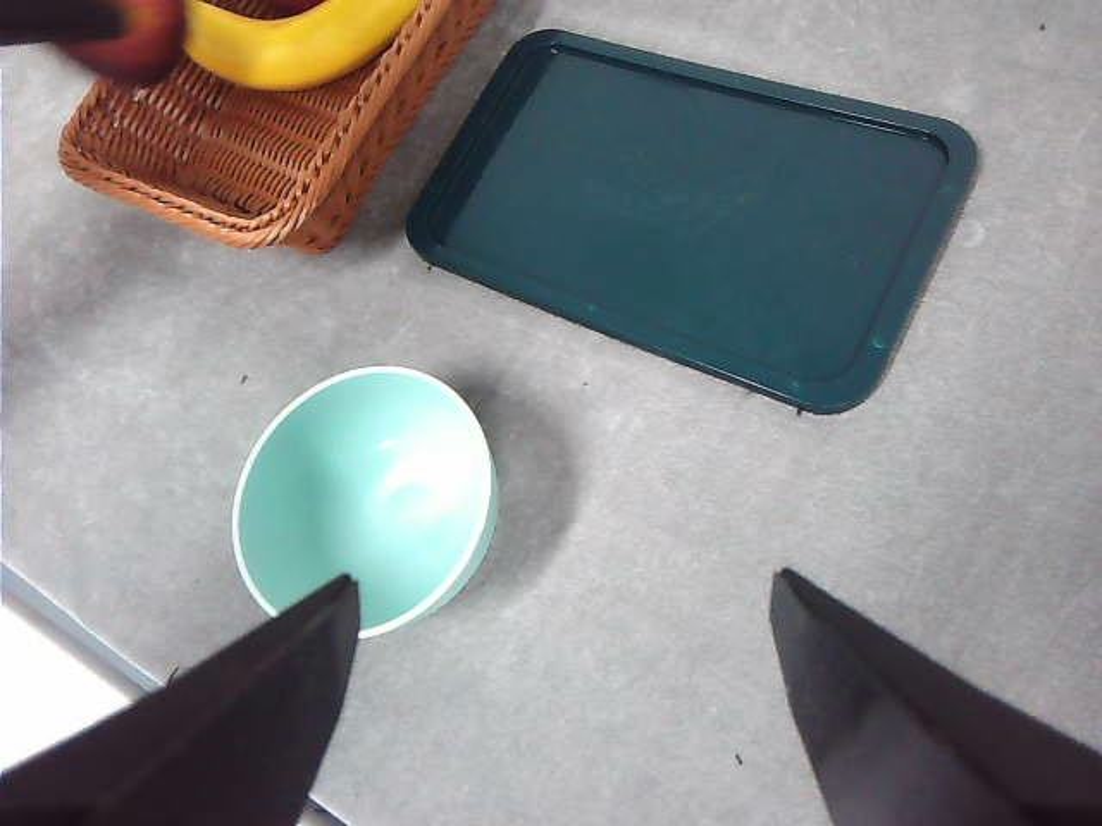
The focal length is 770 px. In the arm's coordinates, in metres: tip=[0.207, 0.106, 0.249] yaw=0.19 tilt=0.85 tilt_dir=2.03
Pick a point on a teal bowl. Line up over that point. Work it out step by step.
Teal bowl: pixel (369, 482)
Spot straight below the gripper: (719, 707)
Offset right in the image ≈ -0.162 m
Offset up in the image ≈ 0.105 m
Image right, in the arm's axes = (cos(yaw), sin(yaw)) = (cos(0.19), sin(0.19)) = (0.982, 0.189)
Image up, in the arm's axes = (-sin(yaw), cos(yaw)) = (-0.189, 0.982)
Move = offset right × image right + offset up × image up = -0.162 × (0.982, 0.189) + 0.105 × (-0.189, 0.982) = (-0.179, 0.072) m
Target = tip + move = (0.207, 0.106) + (-0.179, 0.072) = (0.028, 0.178) m
Distance to move = √((-0.179)² + 0.072²) = 0.193 m
Lined up before the move (within 0.02 m)? 0.193 ≥ 0.02, so no
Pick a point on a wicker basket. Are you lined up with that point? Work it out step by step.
Wicker basket: pixel (250, 167)
Spot straight below the gripper: (719, 707)
Offset right in the image ≈ -0.257 m
Offset up in the image ≈ 0.312 m
Image right, in the arm's axes = (cos(yaw), sin(yaw)) = (cos(0.19), sin(0.19)) = (0.982, 0.189)
Image up, in the arm's axes = (-sin(yaw), cos(yaw)) = (-0.189, 0.982)
Move = offset right × image right + offset up × image up = -0.257 × (0.982, 0.189) + 0.312 × (-0.189, 0.982) = (-0.311, 0.258) m
Target = tip + move = (0.207, 0.106) + (-0.311, 0.258) = (-0.104, 0.364) m
Distance to move = √((-0.311)² + 0.258²) = 0.404 m
Lined up (within 0.02 m)? 0.404 ≥ 0.02, so no
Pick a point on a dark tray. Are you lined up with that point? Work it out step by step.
Dark tray: pixel (741, 224)
Spot straight below the gripper: (719, 707)
Offset right in the image ≈ 0.031 m
Offset up in the image ≈ 0.226 m
Image right, in the arm's axes = (cos(yaw), sin(yaw)) = (cos(0.19), sin(0.19)) = (0.982, 0.189)
Image up, in the arm's axes = (-sin(yaw), cos(yaw)) = (-0.189, 0.982)
Move = offset right × image right + offset up × image up = 0.031 × (0.982, 0.189) + 0.226 × (-0.189, 0.982) = (-0.012, 0.228) m
Target = tip + move = (0.207, 0.106) + (-0.012, 0.228) = (0.195, 0.334) m
Distance to move = √((-0.012)² + 0.228²) = 0.228 m
Lined up (within 0.02 m)? 0.228 ≥ 0.02, so no
